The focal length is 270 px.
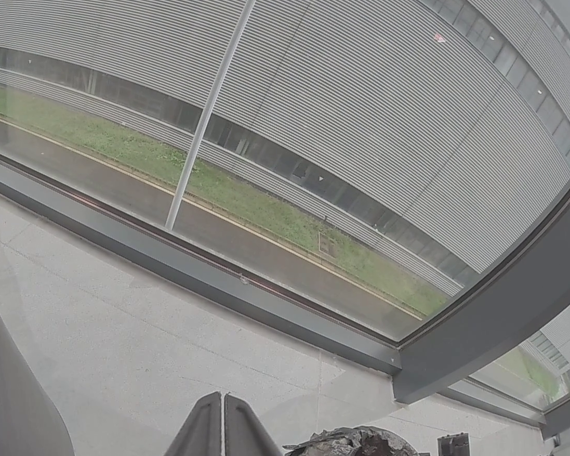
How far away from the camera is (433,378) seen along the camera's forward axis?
57.3cm

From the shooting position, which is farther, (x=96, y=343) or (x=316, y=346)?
(x=316, y=346)

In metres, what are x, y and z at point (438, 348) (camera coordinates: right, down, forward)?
(0.397, 0.284, 0.608)

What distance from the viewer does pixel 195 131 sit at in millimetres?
475

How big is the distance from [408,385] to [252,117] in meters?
0.726

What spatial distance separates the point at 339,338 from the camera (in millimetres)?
642

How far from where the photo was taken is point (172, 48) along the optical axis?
393mm

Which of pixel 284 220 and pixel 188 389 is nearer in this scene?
pixel 188 389

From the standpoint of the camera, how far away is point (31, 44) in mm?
347

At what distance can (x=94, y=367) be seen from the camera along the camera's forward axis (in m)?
0.340

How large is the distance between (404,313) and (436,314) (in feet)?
0.282

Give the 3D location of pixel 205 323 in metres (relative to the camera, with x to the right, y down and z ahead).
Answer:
(-0.164, 0.204, 0.530)

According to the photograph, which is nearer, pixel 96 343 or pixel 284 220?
pixel 96 343

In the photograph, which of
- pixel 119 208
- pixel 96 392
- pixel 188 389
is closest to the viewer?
pixel 96 392

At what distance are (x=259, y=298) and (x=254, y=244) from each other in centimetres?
12.6

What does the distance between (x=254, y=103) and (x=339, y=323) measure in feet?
1.803

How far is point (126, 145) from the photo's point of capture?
48.5cm

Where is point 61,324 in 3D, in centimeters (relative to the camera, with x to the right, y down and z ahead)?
(-39.6, 17.1, 35.4)

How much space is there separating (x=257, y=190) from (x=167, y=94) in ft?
0.821

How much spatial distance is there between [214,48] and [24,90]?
463 mm

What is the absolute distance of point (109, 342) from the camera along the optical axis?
0.386 meters

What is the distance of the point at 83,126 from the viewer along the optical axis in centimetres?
45.8

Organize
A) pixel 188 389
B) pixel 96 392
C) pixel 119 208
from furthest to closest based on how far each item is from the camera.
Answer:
pixel 119 208
pixel 188 389
pixel 96 392
